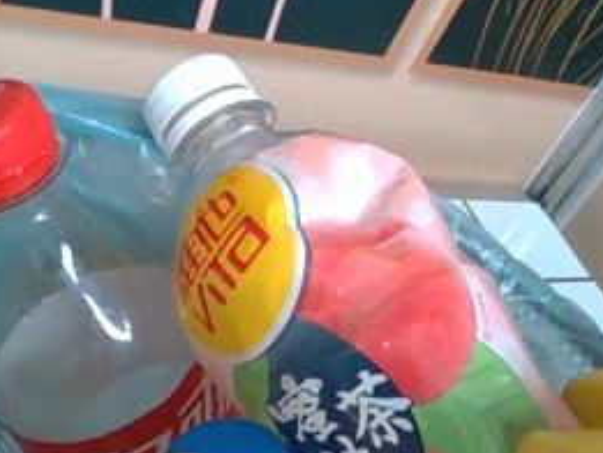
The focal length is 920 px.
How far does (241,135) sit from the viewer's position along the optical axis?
23.3 centimetres

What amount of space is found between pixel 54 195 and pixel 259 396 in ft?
0.227

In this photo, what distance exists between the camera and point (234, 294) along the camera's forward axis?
20.3cm

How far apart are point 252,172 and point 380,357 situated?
52 mm

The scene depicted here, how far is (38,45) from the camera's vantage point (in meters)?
0.599

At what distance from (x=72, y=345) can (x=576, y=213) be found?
0.778 meters

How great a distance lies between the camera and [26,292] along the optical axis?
0.224m

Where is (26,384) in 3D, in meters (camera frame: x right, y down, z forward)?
(-0.068, 0.039, 0.230)

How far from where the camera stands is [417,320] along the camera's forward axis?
7.60 inches

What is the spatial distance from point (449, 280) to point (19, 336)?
0.106 meters

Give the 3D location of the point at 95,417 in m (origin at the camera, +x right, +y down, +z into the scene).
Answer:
(-0.051, 0.046, 0.230)

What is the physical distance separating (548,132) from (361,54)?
0.863ft

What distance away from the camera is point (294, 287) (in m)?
0.199

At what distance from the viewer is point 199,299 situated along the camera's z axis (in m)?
0.209

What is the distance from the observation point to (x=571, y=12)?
2.536ft

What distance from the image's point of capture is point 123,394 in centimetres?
23.1

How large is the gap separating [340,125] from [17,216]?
0.571 meters

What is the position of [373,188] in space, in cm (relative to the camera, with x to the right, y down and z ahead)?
(1.6, -0.9, 21.2)

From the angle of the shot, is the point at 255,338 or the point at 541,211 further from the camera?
the point at 541,211
